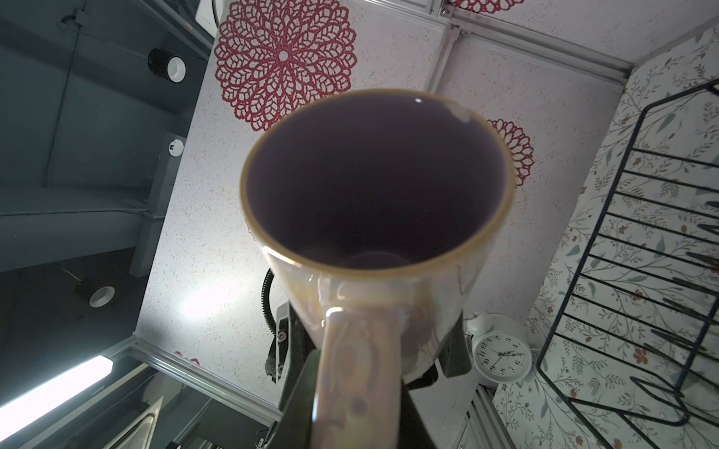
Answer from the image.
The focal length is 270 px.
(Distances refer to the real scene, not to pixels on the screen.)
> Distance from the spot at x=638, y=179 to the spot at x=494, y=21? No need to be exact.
About 41 cm.
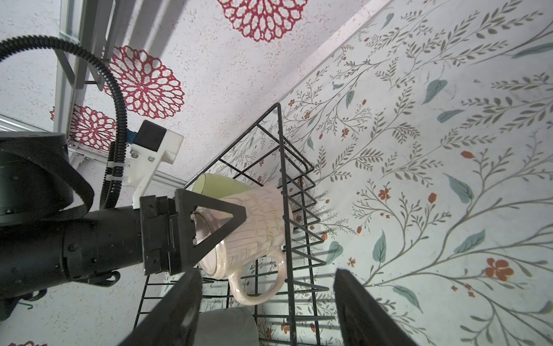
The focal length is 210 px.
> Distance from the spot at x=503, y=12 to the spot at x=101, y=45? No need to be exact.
About 55 cm.
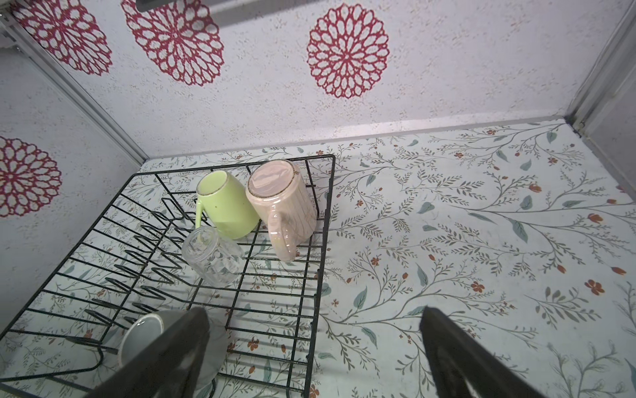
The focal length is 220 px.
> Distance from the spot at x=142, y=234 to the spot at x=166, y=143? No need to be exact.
About 33 cm.
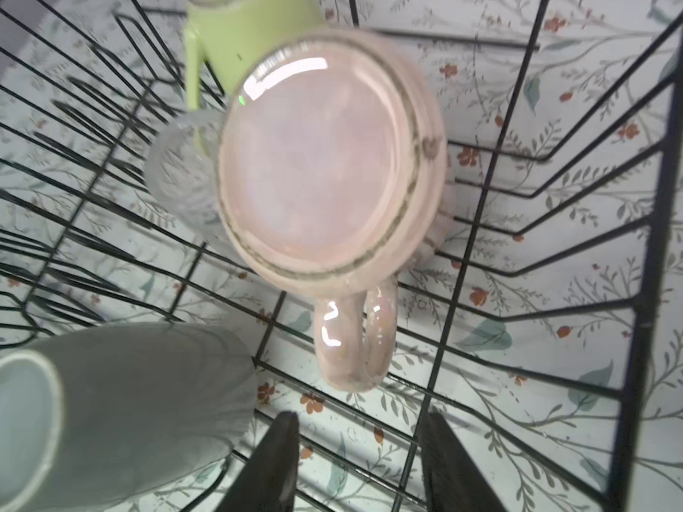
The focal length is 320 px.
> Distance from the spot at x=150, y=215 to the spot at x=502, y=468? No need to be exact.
About 34 cm.
